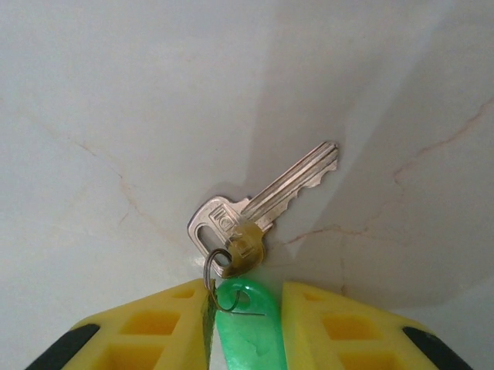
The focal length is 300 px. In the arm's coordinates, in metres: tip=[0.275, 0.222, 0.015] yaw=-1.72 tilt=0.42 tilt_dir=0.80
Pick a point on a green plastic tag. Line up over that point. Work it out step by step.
Green plastic tag: pixel (248, 327)
Going straight down, the gripper lands at: (249, 293)
Error right in the picture ≈ 0.000 m
Error up in the picture ≈ -0.012 m
Picture right, in the arm's axes = (cos(yaw), sin(yaw)) = (cos(-1.72), sin(-1.72)) = (-0.149, -0.989)
Picture up, in the arm's axes = (-sin(yaw), cos(yaw)) = (0.989, -0.149)
Move = error right × picture right + error up × picture up = 0.000 × (-0.149, -0.989) + (-0.012) × (0.989, -0.149) = (-0.012, 0.002) m
New position = tip + move = (0.275, 0.222) + (-0.012, 0.002) = (0.263, 0.224) m
Length of the move = √((-0.012)² + 0.002²) = 0.012 m
Lined up already (within 0.02 m)? 0.012 < 0.02, so yes
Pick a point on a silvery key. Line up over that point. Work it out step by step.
Silvery key: pixel (270, 202)
Going straight down, the gripper lands at: (249, 293)
Error right in the picture ≈ 0.006 m
Error up in the picture ≈ 0.029 m
Picture right, in the arm's axes = (cos(yaw), sin(yaw)) = (cos(-1.72), sin(-1.72)) = (-0.149, -0.989)
Picture up, in the arm's axes = (-sin(yaw), cos(yaw)) = (0.989, -0.149)
Move = error right × picture right + error up × picture up = 0.006 × (-0.149, -0.989) + 0.029 × (0.989, -0.149) = (0.028, -0.010) m
New position = tip + move = (0.275, 0.222) + (0.028, -0.010) = (0.303, 0.212) m
Length of the move = √(0.028² + (-0.010)²) = 0.030 m
Lined up already (within 0.02 m)? 0.030 ≥ 0.02, so no
